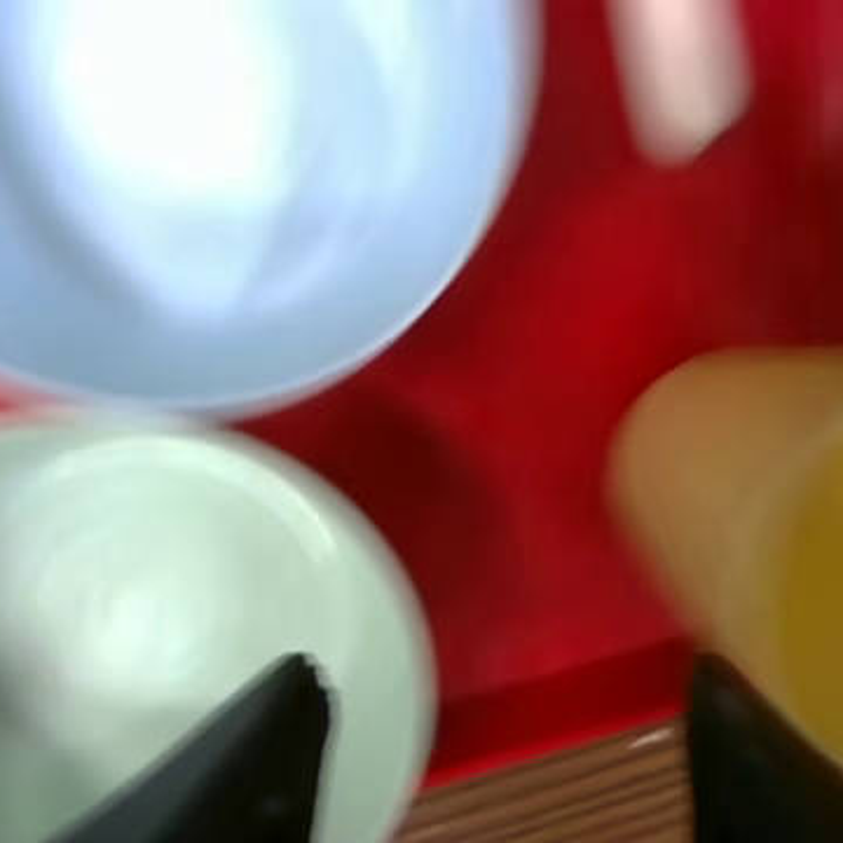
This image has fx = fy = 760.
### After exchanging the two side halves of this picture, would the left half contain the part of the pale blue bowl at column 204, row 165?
No.

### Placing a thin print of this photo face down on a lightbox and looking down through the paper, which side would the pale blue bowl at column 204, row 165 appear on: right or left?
Right.

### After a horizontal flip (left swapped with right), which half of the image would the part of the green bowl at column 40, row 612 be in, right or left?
Right.

